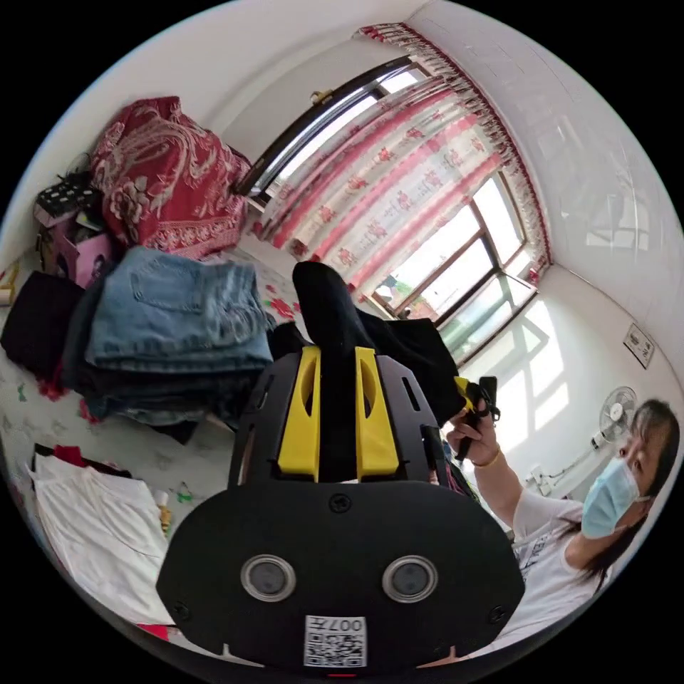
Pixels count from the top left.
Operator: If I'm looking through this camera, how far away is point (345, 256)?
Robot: Maybe 59.5 inches.
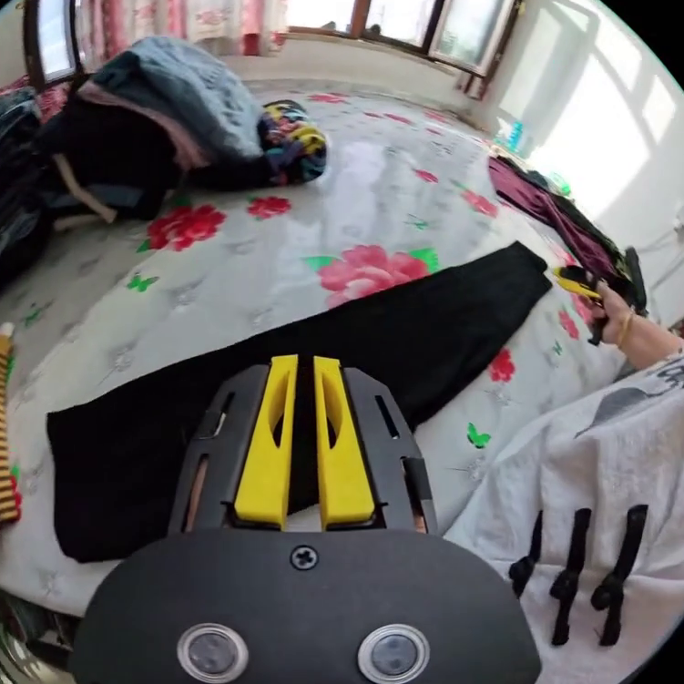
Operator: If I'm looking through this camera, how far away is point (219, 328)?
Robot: Maybe 12.6 inches.
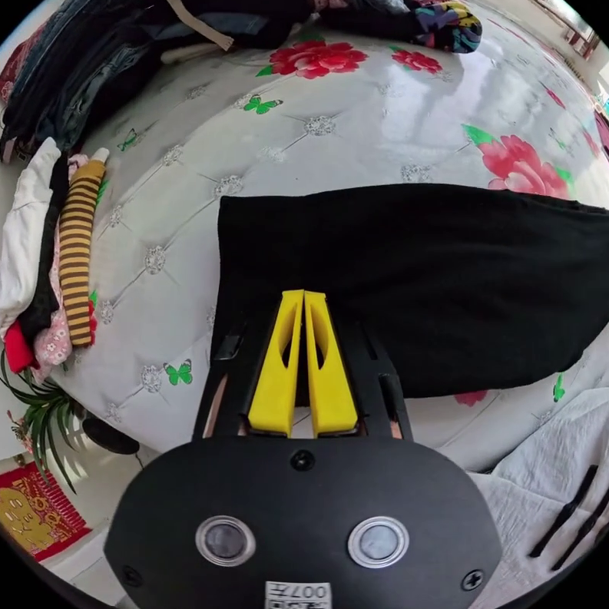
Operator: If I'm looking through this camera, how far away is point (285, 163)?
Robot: Maybe 8.1 inches.
